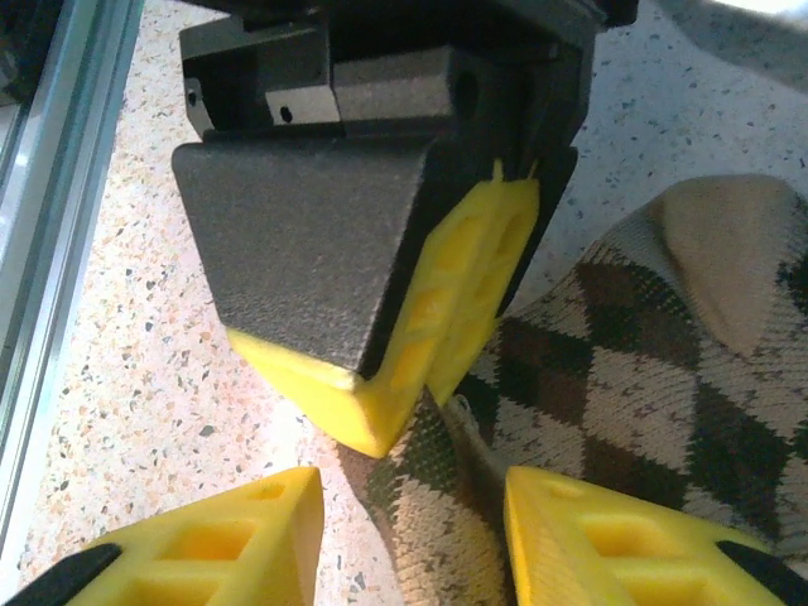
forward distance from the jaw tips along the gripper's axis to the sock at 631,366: 34 millimetres
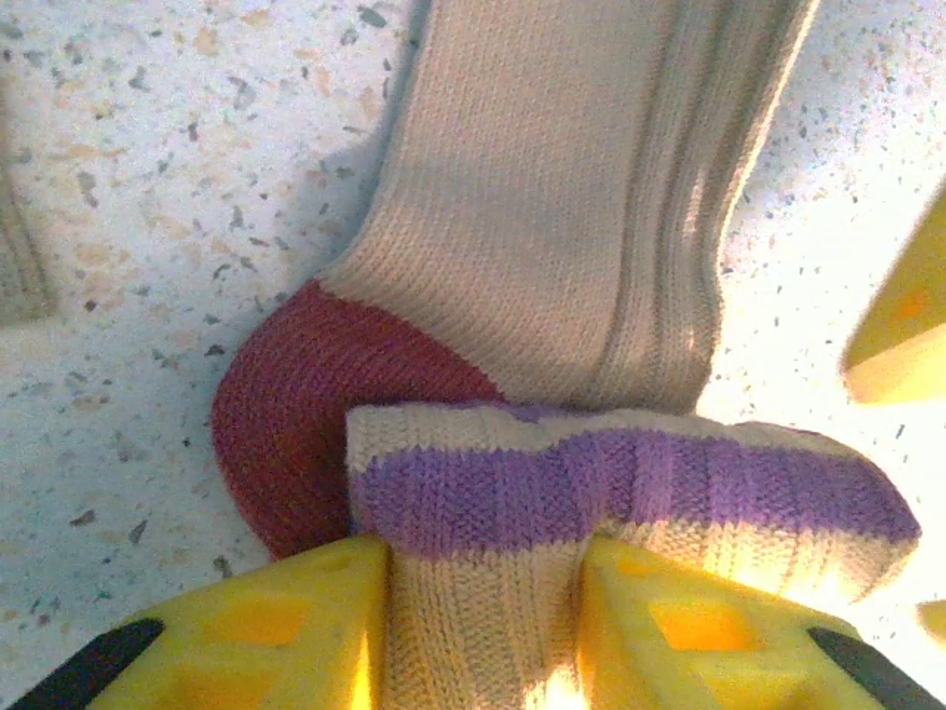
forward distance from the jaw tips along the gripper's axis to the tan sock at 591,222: 43 millimetres
